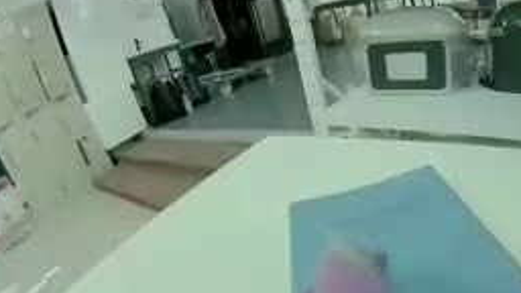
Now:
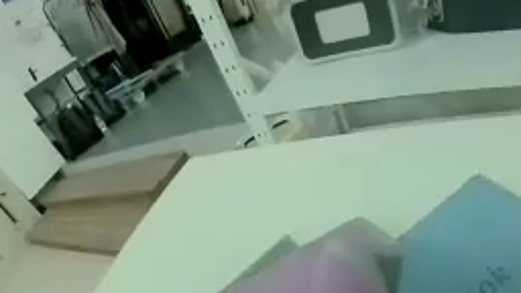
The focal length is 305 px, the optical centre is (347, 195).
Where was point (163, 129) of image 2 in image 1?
[241, 121]
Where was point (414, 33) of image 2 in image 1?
[465, 84]
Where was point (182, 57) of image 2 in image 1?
[272, 63]
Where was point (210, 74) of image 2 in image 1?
[294, 84]
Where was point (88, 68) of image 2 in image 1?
[187, 51]
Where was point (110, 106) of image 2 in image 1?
[199, 90]
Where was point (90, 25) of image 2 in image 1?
[197, 15]
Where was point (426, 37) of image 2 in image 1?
[475, 89]
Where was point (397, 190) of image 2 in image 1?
[383, 169]
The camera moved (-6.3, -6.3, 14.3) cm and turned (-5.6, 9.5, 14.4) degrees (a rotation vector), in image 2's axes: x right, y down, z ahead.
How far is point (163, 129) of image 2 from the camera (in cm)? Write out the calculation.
Same point in image 1: (241, 121)
Lens distortion: too large to triangulate
Estimated depth ≈ 197.6 cm
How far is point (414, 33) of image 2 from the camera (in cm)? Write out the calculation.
Same point in image 1: (465, 84)
Lens distortion: too large to triangulate
Estimated depth ≈ 73.0 cm
